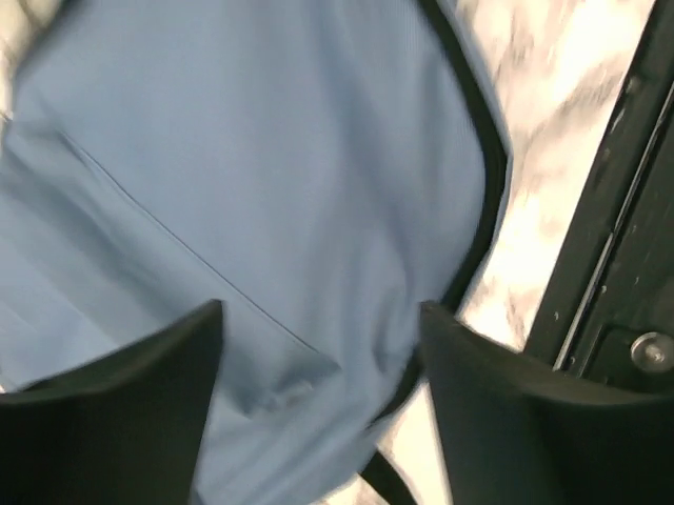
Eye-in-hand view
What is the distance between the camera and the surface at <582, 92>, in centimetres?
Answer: 27.4 cm
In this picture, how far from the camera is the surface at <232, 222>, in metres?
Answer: 0.224 m
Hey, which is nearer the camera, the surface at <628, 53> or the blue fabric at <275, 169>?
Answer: the blue fabric at <275, 169>
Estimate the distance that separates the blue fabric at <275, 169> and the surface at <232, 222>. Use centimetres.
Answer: 4.0 cm
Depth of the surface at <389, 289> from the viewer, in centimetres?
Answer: 20.7 cm
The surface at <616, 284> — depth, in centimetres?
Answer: 29.7 cm
